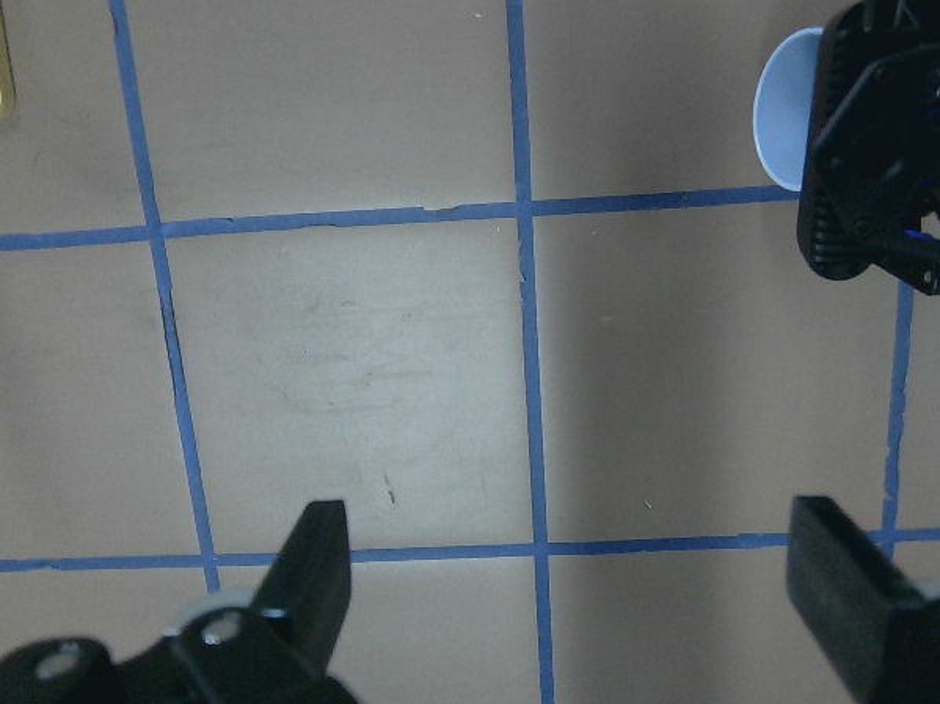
- For the fingers to point straight at the cup, how much horizontal and vertical travel is needed? Use cm. Roughly is fine.
- 12 cm to the right, then 11 cm up
- What forward advance puts the fingertips level with the cup? Use cm. Roughly is fine.
- Roughly 26 cm
